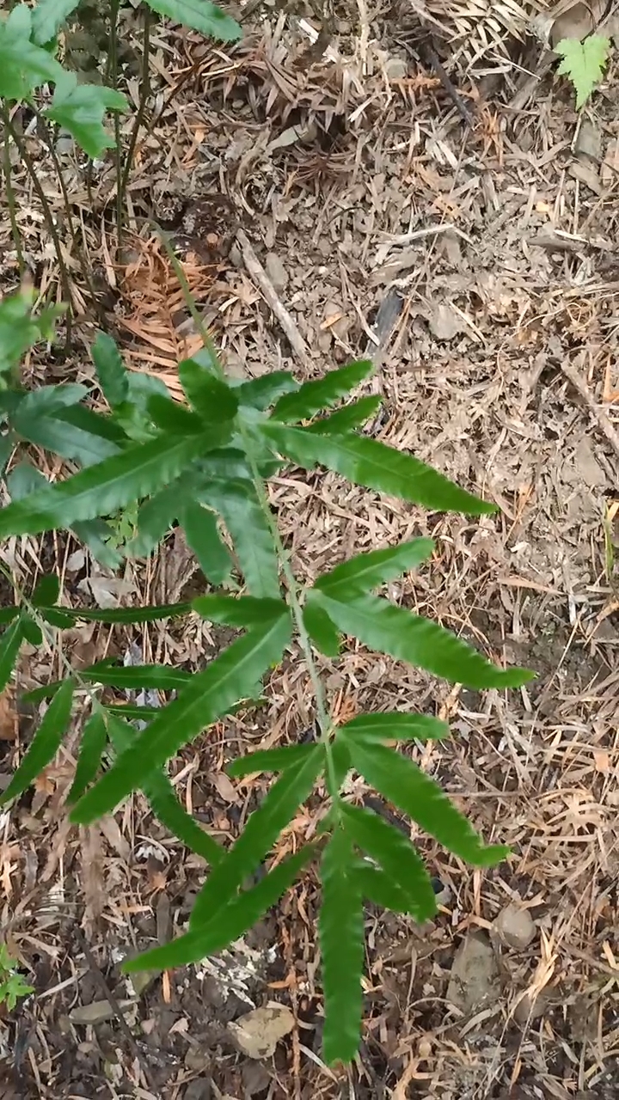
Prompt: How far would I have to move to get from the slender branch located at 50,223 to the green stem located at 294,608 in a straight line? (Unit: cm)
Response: 23 centimeters

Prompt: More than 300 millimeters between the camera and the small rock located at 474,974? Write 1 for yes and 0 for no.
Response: 1

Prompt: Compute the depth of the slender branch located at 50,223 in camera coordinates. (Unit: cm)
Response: 50 centimeters

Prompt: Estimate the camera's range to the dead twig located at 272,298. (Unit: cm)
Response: 56 centimeters

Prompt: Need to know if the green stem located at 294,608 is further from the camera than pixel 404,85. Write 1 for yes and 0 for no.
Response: 0

